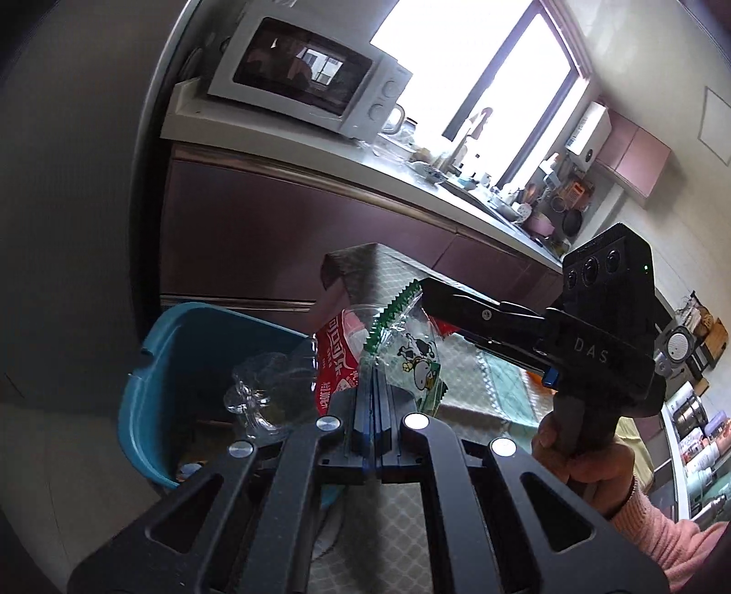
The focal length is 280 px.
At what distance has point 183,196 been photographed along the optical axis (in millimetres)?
372

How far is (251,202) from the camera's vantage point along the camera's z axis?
0.44 meters

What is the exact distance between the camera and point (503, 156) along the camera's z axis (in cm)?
158.3

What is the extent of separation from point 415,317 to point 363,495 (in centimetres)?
12.6

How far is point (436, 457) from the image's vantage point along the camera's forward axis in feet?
0.21

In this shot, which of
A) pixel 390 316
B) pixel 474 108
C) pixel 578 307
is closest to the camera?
pixel 390 316

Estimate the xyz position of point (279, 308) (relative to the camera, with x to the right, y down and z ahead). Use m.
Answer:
(-0.216, 0.033, 0.661)

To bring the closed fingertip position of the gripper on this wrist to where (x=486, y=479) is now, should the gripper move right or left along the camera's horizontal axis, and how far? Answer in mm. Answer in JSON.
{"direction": "right", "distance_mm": 34}

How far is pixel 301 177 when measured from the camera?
452mm

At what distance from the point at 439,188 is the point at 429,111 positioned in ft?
2.27

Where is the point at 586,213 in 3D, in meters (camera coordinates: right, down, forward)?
(1.887, -0.704, 1.814)

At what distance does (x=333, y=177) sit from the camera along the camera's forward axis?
0.49 meters

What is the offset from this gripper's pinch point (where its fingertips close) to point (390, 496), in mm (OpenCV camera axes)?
(15, 103, 26)

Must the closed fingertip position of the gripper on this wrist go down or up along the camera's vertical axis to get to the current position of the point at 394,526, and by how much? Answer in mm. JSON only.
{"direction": "down", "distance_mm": 118}

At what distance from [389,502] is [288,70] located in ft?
2.32

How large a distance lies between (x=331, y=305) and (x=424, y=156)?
0.90m

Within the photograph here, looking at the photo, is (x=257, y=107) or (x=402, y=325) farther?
(x=257, y=107)

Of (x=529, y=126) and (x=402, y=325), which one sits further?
(x=529, y=126)

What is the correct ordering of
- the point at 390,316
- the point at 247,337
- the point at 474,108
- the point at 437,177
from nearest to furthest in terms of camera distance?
the point at 390,316 < the point at 247,337 < the point at 437,177 < the point at 474,108

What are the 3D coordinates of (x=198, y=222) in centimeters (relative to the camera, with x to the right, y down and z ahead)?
(-29.9, -12.7, 41.9)

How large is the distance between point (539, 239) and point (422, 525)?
216.9 cm

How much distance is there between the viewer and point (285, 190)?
45.8cm

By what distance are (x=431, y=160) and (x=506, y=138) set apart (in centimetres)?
84.6

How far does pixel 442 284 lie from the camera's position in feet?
0.47

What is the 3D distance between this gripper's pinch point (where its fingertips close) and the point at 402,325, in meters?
0.03

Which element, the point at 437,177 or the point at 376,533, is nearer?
the point at 376,533

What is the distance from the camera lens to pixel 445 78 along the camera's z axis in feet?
3.34
